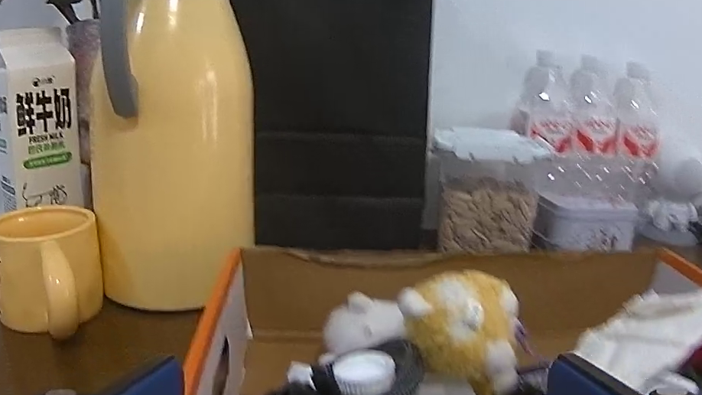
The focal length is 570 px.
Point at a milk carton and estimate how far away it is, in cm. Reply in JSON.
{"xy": [33, 71], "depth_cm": 44.9}
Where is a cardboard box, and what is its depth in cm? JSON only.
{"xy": [271, 302], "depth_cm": 39.2}
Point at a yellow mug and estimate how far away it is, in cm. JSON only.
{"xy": [46, 272], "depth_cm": 34.2}
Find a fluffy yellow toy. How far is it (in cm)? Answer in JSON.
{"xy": [462, 320], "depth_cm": 26.3}
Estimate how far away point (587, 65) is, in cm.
65.3
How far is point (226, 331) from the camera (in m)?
0.31
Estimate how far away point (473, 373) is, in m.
0.27
